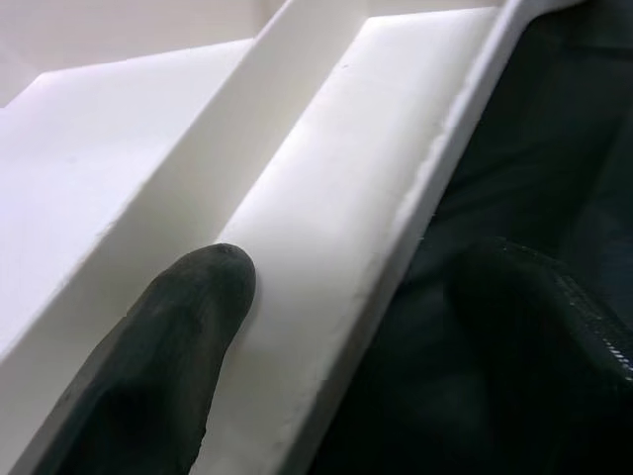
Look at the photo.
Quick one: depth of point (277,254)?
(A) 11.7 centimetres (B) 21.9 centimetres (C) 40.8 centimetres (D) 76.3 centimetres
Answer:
A
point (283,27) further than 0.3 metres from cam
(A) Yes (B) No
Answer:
B
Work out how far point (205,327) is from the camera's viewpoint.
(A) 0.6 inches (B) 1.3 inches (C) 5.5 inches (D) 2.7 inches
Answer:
D
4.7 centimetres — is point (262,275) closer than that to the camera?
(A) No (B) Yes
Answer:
A
